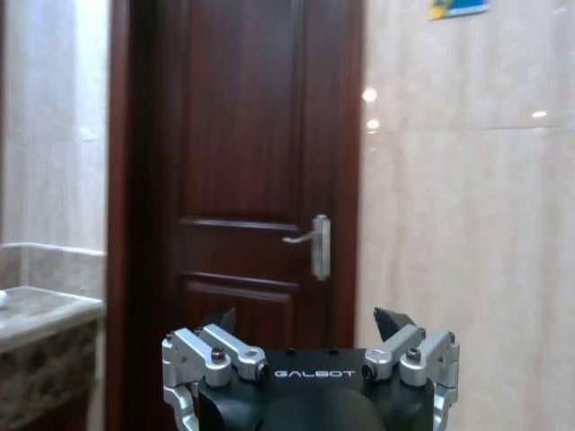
Query: farther from camera: the point at (199,90) than the point at (446,188)? Answer yes or no.
Result: Yes.
Query: How far is the point at (260,206) to the point at (352,145)? Round it.
Result: 13in.
Query: So how far away from us is the point at (456,224) in this picture? Round it.
Result: 28in.
Query: i need the depth for the point at (266,145)
Round it.
Result: 37in.
Query: How far into the scene is the point at (352,145), counting from the camera? Round it.
Result: 30in.
